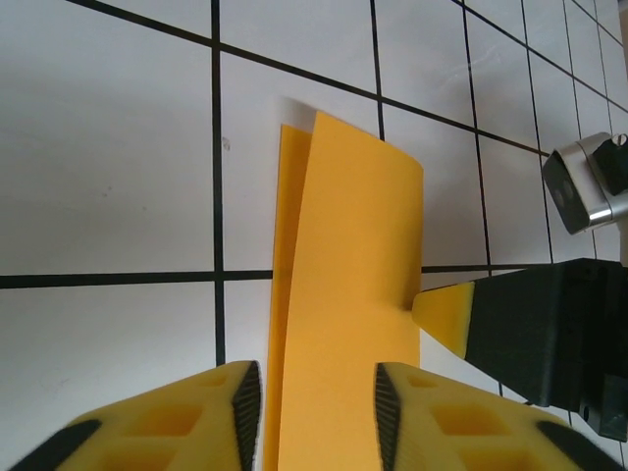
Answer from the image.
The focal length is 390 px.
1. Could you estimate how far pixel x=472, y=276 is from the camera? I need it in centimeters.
Looks like 25.9 centimeters.
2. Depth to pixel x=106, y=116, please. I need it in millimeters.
Pixel x=106, y=116 sits about 139 millimeters away.
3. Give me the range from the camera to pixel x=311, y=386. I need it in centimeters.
Around 17.5 centimeters.
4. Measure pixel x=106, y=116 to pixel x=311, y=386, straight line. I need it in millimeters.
It comes to 138 millimeters.
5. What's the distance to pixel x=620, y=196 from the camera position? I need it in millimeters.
175 millimeters.
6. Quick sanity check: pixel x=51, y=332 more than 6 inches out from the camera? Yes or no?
No
